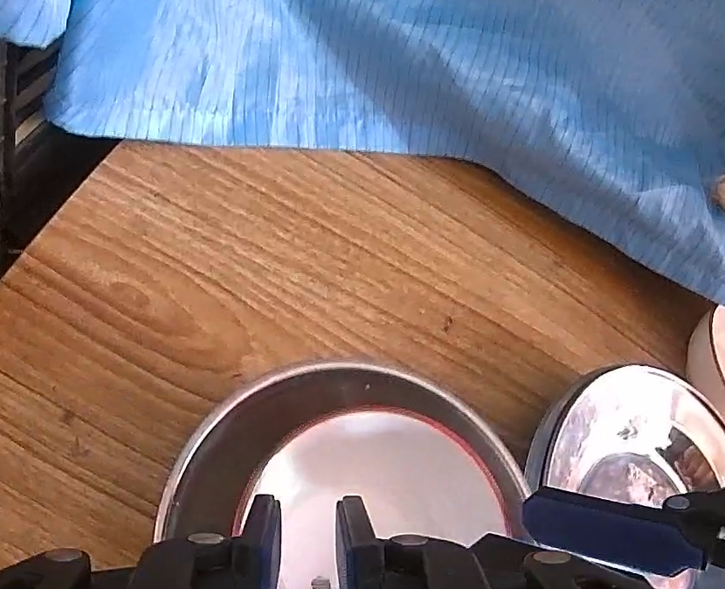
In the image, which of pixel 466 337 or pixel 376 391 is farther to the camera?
pixel 466 337

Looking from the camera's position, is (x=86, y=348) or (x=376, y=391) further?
(x=86, y=348)

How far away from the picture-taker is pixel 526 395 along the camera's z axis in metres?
0.291

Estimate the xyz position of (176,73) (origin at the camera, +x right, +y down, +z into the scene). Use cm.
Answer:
(-7.5, -9.3, 25.4)

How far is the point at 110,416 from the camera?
8.15 inches

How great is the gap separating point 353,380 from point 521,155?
18.4cm

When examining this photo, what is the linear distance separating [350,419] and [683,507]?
0.099 m

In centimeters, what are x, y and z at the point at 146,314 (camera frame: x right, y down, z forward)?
(-7.9, 0.7, 23.2)

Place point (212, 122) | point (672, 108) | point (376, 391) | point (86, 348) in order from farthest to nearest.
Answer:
point (672, 108)
point (212, 122)
point (86, 348)
point (376, 391)

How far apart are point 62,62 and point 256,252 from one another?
11.0cm

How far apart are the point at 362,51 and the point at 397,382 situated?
18.3cm

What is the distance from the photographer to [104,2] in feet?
0.619

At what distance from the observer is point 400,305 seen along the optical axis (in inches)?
11.23

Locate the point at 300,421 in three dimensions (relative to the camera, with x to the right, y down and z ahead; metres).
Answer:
(-0.017, 0.035, 0.178)

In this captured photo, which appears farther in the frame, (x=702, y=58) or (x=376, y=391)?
(x=702, y=58)

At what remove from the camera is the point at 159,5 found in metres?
0.221

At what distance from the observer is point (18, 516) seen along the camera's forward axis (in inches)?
6.97

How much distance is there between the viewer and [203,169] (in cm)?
27.7

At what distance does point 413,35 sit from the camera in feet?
0.949

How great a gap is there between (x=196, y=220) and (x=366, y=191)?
0.284ft

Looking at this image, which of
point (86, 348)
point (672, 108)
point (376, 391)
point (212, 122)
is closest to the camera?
point (376, 391)

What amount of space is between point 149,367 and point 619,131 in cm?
25.2

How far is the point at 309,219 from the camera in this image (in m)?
0.288
